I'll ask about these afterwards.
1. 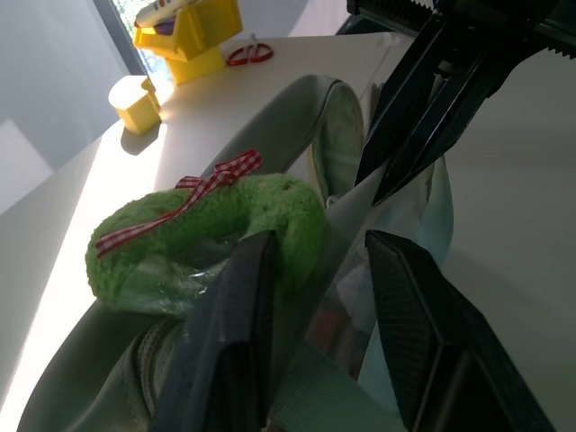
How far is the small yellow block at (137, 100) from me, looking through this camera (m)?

0.535 m

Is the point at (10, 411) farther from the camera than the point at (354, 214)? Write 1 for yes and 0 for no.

1

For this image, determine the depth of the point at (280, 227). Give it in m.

0.099 m

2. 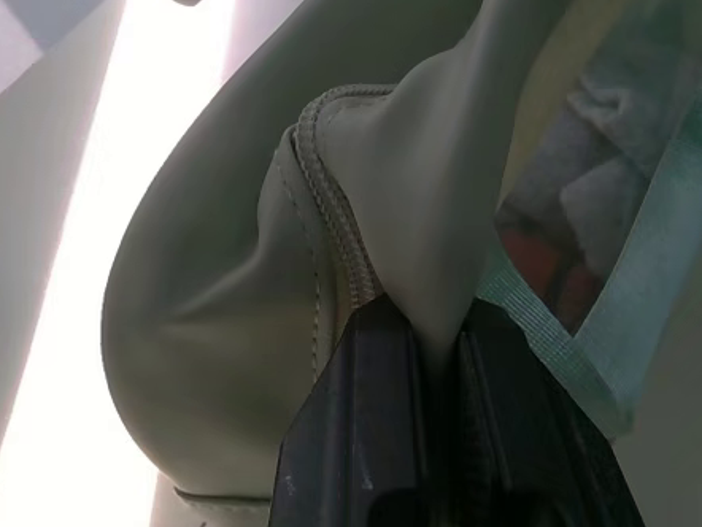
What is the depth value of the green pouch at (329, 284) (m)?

0.096 m

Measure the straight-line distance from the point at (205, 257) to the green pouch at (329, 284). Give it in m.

0.027 m

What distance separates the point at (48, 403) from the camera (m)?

0.307 m

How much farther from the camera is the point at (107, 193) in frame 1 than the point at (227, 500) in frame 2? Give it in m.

0.342 m

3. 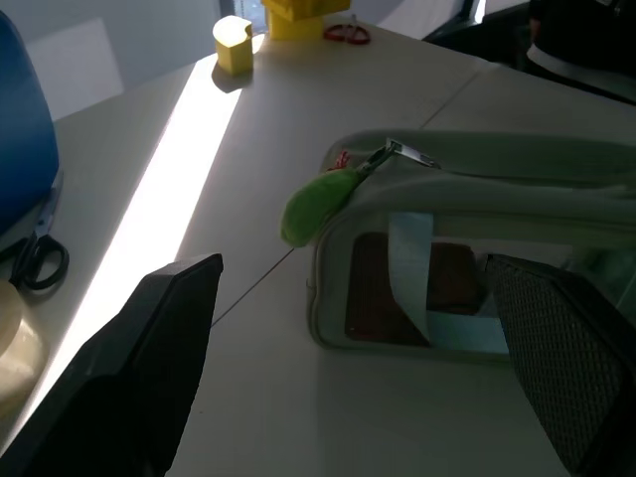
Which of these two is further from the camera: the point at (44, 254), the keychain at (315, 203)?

the point at (44, 254)

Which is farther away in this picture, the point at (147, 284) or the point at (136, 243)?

the point at (136, 243)

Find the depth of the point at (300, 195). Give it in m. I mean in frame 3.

0.216 m

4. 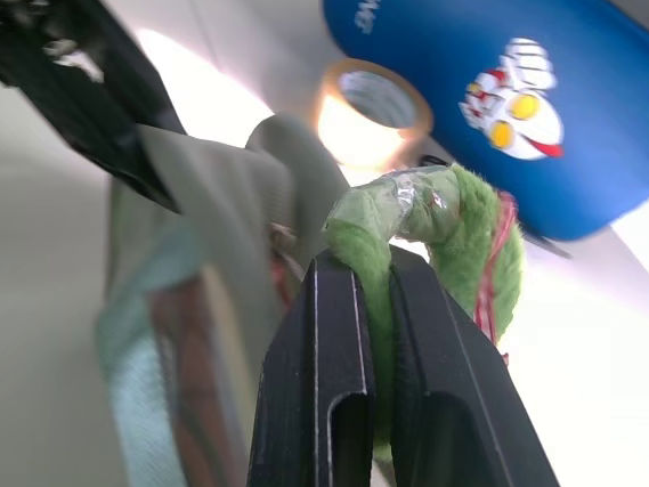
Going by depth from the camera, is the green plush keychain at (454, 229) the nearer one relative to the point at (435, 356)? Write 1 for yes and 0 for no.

0

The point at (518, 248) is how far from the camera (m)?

0.110 m

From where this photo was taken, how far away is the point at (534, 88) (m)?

0.354 m

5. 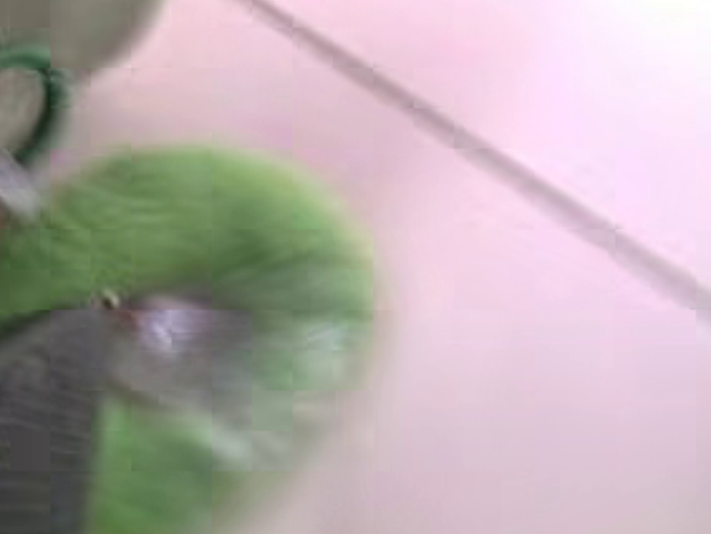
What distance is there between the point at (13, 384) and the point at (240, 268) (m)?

0.098 m

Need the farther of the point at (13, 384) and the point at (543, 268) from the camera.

the point at (543, 268)

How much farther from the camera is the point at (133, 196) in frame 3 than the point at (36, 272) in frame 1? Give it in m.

0.078 m

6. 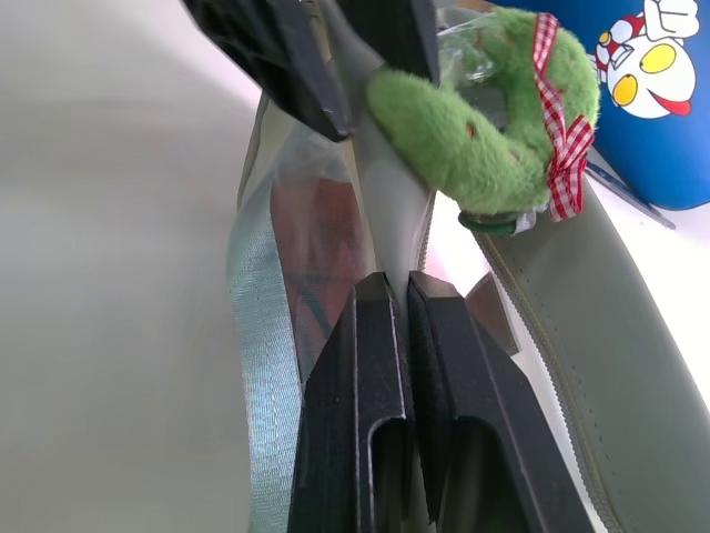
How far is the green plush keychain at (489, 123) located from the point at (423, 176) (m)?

0.020 m

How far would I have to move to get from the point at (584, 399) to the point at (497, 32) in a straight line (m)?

0.098 m

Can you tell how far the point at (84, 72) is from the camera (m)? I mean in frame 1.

0.787 m

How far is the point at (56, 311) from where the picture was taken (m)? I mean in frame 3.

0.349 m

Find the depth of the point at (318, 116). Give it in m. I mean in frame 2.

0.103 m

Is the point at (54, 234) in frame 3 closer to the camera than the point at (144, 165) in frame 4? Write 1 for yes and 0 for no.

0

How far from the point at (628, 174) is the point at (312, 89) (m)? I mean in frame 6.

0.428 m

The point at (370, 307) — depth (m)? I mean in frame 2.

0.081 m

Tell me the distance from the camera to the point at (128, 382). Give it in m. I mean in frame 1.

0.099 m

